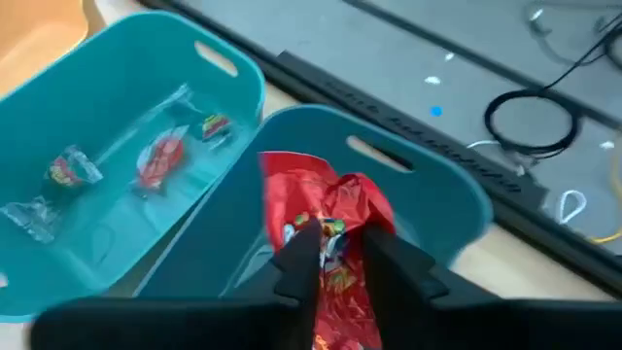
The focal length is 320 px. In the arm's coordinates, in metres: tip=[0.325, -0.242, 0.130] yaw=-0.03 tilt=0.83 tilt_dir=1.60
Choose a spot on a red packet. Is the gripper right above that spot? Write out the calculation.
Red packet: pixel (326, 228)
Where the gripper would land: (341, 230)
Gap right in the picture ≈ -0.005 m
Gap up in the picture ≈ -0.002 m
Picture right, in the arm's axes = (cos(yaw), sin(yaw)) = (cos(-0.03), sin(-0.03)) = (1.000, -0.030)
Picture up, in the arm's axes = (-sin(yaw), cos(yaw)) = (0.030, 1.000)
Move = gap right × picture right + gap up × picture up = -0.005 × (1.000, -0.030) + (-0.002) × (0.030, 1.000) = (-0.005, -0.002) m
Goal = tip + move = (0.325, -0.242) + (-0.005, -0.002) = (0.320, -0.244) m
Length of the move = √((-0.005)² + (-0.002)²) = 0.005 m
Lined up (within 0.02 m)? 0.005 < 0.02, so yes
